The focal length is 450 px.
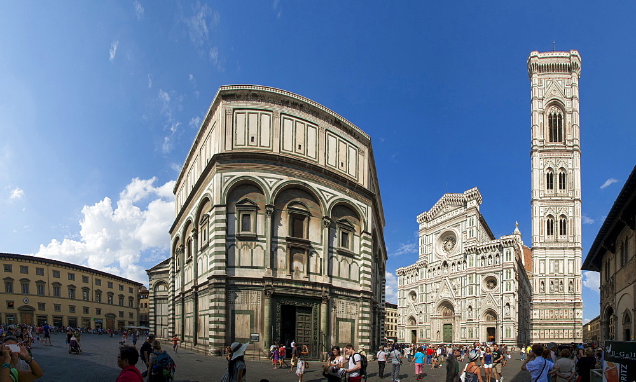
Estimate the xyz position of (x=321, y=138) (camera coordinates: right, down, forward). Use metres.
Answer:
(0.22, -3.29, 28.58)

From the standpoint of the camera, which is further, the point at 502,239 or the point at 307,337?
the point at 502,239

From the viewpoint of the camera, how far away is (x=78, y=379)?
15.2 m

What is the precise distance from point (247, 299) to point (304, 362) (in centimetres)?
790

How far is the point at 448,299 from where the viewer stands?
77.6 meters

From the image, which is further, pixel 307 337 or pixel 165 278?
pixel 165 278

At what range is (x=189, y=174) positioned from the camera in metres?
37.6

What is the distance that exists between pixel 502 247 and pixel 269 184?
184 feet

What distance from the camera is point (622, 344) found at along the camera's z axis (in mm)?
7086

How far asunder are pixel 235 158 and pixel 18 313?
56.7m

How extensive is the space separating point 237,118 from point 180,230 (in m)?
14.6

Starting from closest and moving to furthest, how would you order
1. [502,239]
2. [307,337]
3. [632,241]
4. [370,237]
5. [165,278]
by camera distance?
[632,241] < [307,337] < [370,237] < [165,278] < [502,239]

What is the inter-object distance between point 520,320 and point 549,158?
1062 inches

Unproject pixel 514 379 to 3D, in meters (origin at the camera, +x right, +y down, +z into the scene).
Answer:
(9.95, 9.55, 22.92)

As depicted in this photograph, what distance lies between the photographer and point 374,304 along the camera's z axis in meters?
36.5

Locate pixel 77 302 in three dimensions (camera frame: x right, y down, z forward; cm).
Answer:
(-3842, 1781, 7256)

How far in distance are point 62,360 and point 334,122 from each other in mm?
19905

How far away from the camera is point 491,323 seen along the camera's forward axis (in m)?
69.8

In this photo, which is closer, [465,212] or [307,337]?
[307,337]

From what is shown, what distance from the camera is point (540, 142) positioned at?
7631 cm

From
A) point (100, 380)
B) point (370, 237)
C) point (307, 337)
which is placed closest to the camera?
point (100, 380)

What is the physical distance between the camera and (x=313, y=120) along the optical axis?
2828 centimetres

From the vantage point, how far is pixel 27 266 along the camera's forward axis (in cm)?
6556
